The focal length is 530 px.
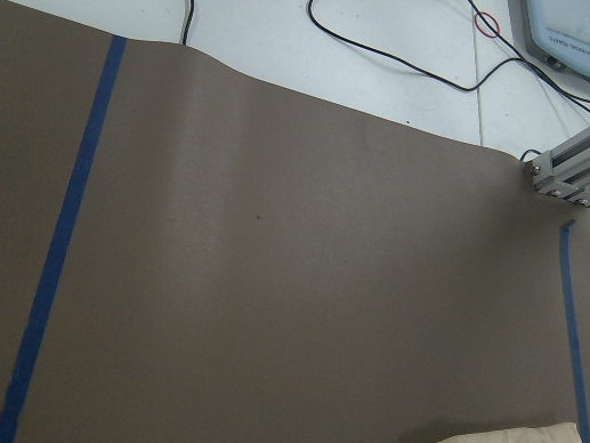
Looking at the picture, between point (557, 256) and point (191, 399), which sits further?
point (557, 256)

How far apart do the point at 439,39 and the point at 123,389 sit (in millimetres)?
572

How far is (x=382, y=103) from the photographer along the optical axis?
1.971 ft

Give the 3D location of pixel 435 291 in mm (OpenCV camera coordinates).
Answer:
(107, 53, 404)

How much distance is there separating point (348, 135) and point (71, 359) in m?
0.260

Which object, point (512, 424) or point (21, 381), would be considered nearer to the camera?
point (21, 381)

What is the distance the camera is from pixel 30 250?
31.1 cm

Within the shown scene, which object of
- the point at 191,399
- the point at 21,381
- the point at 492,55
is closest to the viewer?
the point at 21,381

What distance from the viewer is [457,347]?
15.49 inches

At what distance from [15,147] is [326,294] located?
22.3 centimetres

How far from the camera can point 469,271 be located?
423 mm

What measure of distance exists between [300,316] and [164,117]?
16.9 cm

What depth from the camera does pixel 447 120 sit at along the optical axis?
0.629 m

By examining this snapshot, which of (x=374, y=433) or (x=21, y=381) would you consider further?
(x=374, y=433)

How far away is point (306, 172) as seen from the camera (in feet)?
1.317

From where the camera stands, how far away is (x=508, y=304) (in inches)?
16.76

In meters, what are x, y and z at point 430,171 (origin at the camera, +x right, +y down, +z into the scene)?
(0.114, -0.042, 0.447)

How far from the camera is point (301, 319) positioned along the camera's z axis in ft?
1.172

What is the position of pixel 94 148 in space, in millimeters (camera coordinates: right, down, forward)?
(-132, -47, 347)

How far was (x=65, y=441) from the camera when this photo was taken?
0.283 metres

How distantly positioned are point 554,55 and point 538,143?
136mm

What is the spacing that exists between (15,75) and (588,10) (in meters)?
0.774

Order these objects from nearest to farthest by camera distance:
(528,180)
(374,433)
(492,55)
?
1. (374,433)
2. (528,180)
3. (492,55)
